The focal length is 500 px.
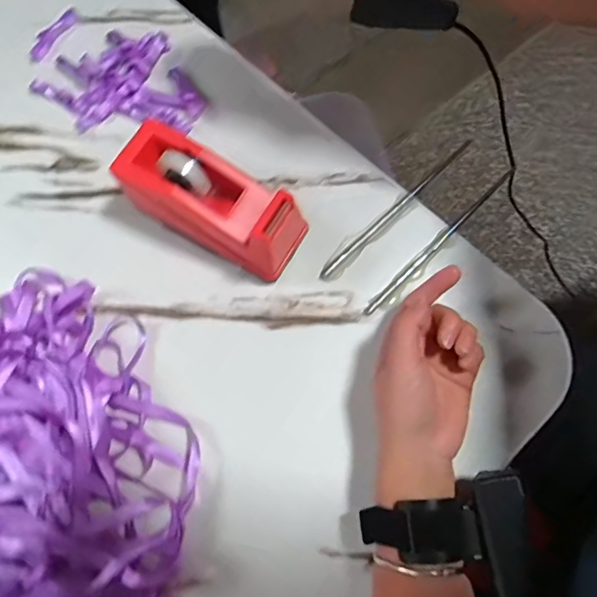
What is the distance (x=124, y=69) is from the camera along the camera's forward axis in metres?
0.485

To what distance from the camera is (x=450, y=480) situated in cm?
33.0

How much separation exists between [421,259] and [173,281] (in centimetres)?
21.1

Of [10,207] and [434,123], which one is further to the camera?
[434,123]

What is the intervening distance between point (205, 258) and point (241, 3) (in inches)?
44.05

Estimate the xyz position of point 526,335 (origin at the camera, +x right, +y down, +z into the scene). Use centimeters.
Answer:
(17.7, 2.9, 39.0)

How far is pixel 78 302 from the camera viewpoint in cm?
39.9

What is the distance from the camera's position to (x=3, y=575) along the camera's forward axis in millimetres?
318

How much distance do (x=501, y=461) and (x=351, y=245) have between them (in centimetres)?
19.8

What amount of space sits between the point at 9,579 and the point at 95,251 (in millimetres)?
256

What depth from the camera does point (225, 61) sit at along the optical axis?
1.600ft

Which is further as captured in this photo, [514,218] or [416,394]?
[514,218]

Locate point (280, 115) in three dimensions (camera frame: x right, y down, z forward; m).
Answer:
(-0.017, -0.175, 0.471)

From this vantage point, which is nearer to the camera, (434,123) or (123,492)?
(123,492)

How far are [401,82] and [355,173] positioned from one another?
97.0 cm

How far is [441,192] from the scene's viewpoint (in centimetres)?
122.4

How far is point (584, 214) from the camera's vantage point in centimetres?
115.5

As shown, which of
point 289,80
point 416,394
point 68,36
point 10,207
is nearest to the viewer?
point 416,394

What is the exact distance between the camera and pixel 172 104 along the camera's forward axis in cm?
47.3

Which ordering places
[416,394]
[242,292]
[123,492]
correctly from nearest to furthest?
[416,394]
[123,492]
[242,292]

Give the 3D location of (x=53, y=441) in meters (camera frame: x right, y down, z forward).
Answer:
(-0.173, 0.100, 0.351)

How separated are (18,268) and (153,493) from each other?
23.9cm

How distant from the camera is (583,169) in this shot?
1204 mm
